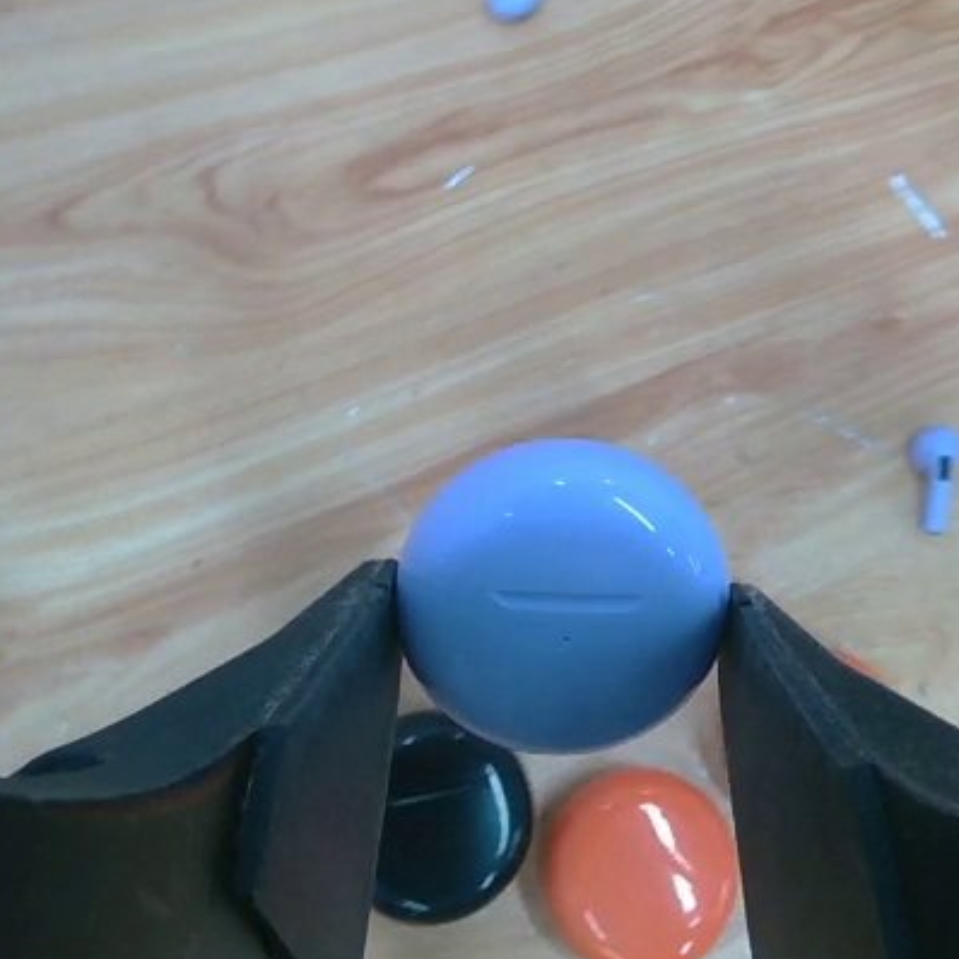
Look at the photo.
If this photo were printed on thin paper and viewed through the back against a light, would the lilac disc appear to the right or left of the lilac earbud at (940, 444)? Right
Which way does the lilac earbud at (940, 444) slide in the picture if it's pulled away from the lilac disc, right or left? Right
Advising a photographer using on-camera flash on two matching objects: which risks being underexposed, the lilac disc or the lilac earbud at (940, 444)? The lilac earbud
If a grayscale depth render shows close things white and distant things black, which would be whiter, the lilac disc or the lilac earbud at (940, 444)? The lilac disc
